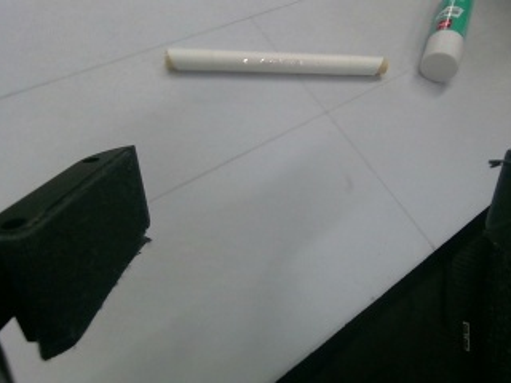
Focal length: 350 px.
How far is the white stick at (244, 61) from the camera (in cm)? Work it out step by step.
Real span ≈ 14.5 cm
Opposite edges: (166, 59), (386, 67)
Span in the image = √((386 - 166)² + (67 - 59)²) = 220 px
Distance from the camera = focal length × real span / span in the image = 350 × 14.5 / 220 = 23.1 cm
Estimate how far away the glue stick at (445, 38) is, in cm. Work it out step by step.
Real span ≈ 2.2 cm
Opposite edges: (432, 34), (462, 43)
Span in the image = √((462 - 432)² + (43 - 34)²) = 31 px
Distance from the camera = focal length × real span / span in the image = 350 × 2.2 / 31 = 24.8 cm
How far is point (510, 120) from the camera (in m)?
0.255
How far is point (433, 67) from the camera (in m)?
0.245
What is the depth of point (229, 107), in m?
0.211
